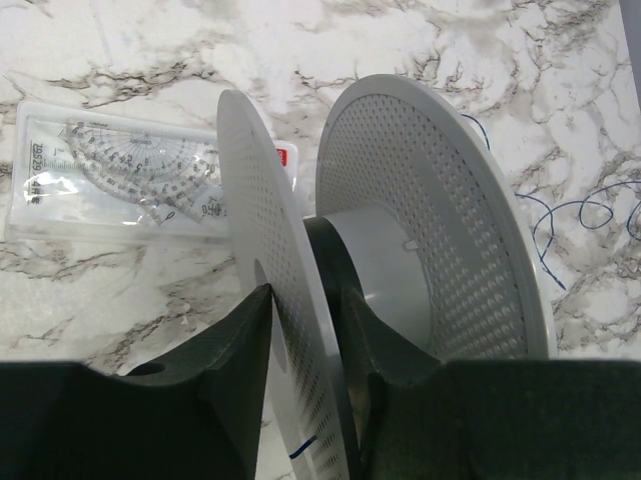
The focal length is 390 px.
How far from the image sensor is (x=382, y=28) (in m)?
0.340

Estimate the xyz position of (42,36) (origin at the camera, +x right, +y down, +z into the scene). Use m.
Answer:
(-0.171, -0.127, 0.237)

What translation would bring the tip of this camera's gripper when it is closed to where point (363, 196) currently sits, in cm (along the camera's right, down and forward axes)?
(2.7, -4.4, 5.5)

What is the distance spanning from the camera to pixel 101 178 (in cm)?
24.5

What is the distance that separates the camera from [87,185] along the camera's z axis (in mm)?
242

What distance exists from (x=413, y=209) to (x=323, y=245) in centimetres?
4.0

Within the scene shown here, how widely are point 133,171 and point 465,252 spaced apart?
0.213 m

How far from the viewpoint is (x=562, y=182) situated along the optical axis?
0.429 m

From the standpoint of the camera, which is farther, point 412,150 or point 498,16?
point 498,16

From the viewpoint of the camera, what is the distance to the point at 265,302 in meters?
0.127

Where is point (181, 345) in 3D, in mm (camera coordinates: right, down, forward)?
(-32, 23, 89)

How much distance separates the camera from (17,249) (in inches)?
8.95

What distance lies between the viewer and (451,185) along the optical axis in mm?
136

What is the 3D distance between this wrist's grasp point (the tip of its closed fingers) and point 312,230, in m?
0.034

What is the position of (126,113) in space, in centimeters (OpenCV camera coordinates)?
(-12.9, -8.6, 25.4)

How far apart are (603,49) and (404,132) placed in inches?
18.81

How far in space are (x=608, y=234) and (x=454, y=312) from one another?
42.4cm

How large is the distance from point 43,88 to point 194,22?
0.354 feet

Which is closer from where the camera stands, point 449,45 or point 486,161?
point 486,161

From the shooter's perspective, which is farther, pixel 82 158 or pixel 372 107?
pixel 82 158

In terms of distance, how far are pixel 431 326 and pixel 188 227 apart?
17.6cm

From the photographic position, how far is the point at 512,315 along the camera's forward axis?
123 mm

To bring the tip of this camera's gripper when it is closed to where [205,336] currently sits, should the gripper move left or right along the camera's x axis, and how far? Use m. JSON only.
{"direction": "left", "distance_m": 0.022}

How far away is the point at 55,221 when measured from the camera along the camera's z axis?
0.770 feet

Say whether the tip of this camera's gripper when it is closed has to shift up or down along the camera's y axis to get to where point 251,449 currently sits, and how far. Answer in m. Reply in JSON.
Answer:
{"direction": "down", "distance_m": 0.033}

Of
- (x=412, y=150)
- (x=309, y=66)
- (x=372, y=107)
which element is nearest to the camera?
(x=412, y=150)

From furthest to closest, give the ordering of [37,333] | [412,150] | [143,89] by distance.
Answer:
[143,89] > [37,333] > [412,150]
